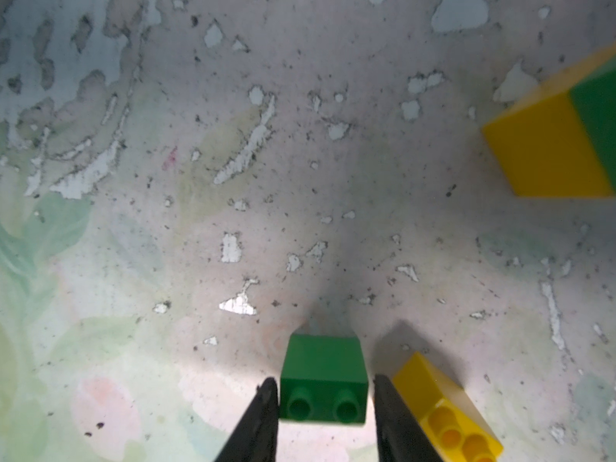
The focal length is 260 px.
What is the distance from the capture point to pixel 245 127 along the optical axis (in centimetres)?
10.9

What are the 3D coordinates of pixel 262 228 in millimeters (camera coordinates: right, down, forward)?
(-19, -1, 113)

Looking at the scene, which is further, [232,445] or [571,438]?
[571,438]

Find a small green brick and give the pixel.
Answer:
(323, 360)

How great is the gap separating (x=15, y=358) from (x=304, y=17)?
0.632ft

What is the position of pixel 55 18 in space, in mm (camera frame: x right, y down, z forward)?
(-98, -77, 109)

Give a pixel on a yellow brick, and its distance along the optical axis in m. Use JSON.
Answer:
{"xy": [447, 408], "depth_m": 0.089}

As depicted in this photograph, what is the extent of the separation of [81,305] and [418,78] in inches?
6.80

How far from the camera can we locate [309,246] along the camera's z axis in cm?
11.3

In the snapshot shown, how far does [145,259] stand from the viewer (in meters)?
0.118

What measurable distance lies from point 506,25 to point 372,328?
12.5 centimetres

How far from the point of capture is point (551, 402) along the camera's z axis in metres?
0.114

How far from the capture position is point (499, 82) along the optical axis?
101mm

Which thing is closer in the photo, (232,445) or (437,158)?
(232,445)

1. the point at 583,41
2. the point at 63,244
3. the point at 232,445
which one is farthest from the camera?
the point at 63,244

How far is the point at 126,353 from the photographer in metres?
0.124

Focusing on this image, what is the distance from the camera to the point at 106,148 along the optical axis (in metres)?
0.114

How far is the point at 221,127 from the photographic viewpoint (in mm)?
110

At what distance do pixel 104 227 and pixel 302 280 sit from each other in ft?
0.291
